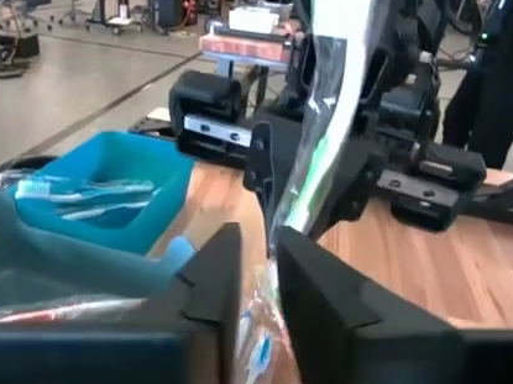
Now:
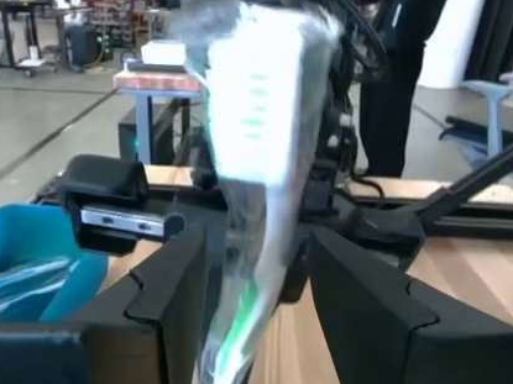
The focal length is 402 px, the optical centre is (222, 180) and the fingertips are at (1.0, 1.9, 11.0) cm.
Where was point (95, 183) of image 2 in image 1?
[202, 90]
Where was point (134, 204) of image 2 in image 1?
[228, 118]
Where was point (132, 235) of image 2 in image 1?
[223, 145]
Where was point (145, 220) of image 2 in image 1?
[236, 131]
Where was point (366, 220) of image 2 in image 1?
[432, 150]
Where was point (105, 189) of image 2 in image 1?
[209, 97]
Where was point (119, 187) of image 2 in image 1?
[221, 96]
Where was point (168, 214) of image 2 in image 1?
[256, 123]
